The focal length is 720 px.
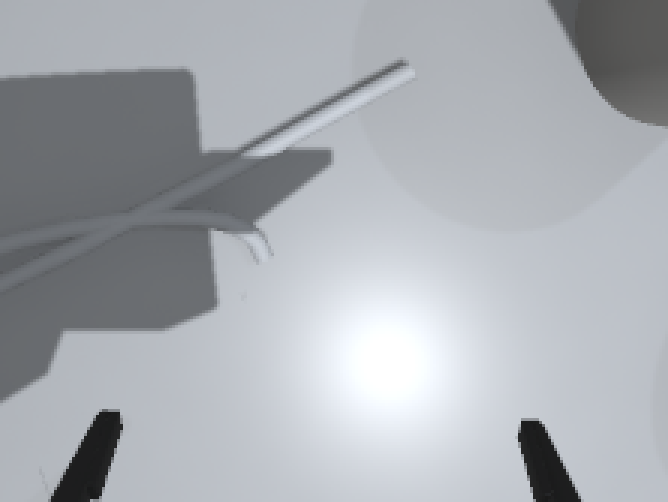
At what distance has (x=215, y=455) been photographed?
238mm

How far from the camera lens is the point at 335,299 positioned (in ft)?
0.771

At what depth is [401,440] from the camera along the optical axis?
0.243 meters

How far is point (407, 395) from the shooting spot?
0.790ft

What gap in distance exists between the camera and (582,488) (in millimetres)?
251
